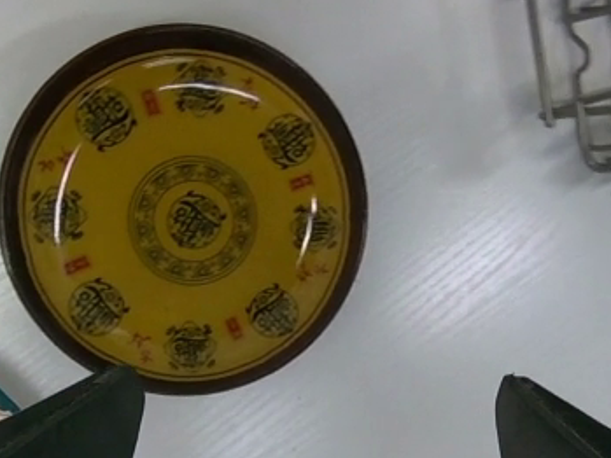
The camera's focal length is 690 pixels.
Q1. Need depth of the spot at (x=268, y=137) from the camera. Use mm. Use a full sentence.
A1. In camera coordinates, the spot at (x=268, y=137) has a depth of 301 mm.

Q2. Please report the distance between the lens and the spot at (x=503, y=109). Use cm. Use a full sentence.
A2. Looking through the camera, the spot at (x=503, y=109) is about 35.8 cm away.

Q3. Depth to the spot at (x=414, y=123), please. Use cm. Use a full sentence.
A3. The distance from the camera to the spot at (x=414, y=123) is 34.3 cm.

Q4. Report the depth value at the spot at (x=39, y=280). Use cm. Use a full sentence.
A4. The depth of the spot at (x=39, y=280) is 26.7 cm.

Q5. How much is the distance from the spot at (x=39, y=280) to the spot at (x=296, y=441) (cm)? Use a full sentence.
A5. In the real scene, the spot at (x=39, y=280) and the spot at (x=296, y=441) are separated by 14.9 cm, point to point.

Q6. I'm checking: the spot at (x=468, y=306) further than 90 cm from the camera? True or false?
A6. false

